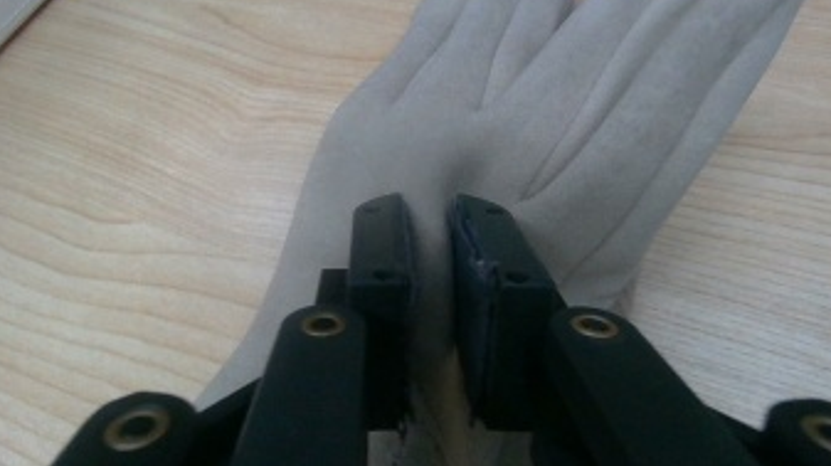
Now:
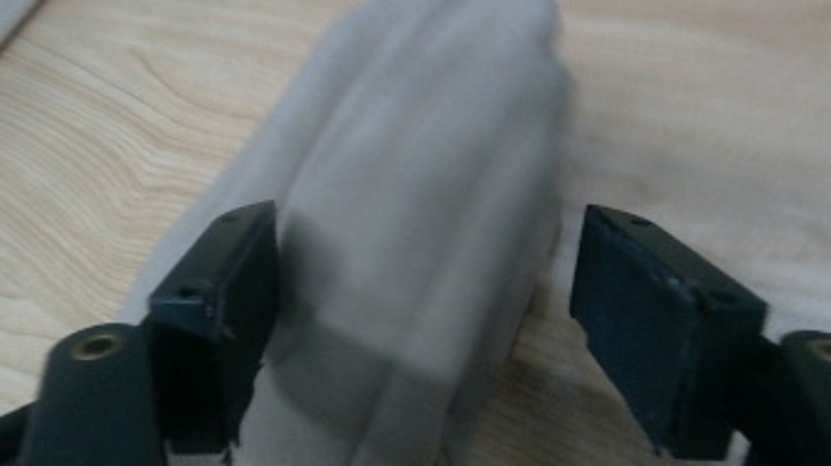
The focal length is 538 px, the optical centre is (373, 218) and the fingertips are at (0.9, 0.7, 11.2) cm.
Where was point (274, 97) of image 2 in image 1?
[373, 42]
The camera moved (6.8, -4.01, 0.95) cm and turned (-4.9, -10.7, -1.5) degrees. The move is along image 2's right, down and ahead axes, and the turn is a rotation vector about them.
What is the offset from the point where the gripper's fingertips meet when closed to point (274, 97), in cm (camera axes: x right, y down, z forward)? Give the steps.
Match in image 1: (373, 42)
Lens distortion: small
With the camera's turn undone = (373, 42) rotated by (4.9, 10.7, 1.5) degrees = (482, -13)
Disparity in x = 482 − 274 = 208 px
Pixels from centre = 482 − 373 = 109 px
Depth = (focal length × move right − pixels from centre × move ahead) / disparity = (538 × 6.8 − 109 × 0.95) / 208 = (3658.4 − 103.55) / 208 = 3554.85 / 208 = 17.1 cm
Right of the camera = (x − centre x) × depth / focal length = (274 − 373) × 17.1 / 538 = -3.1 cm
Down from the camera = (y − centre y) × depth / focal length = (97 − 218) × 17.1 / 538 = -3.8 cm
Offset = (right, down, depth) − fingertips = (-3.1, -3.8, 17.1) − (0.9, 0.7, 11.2) = (-4.0, -4.5, 5.9) cm
If I closed now, would that point be between the fingertips? no
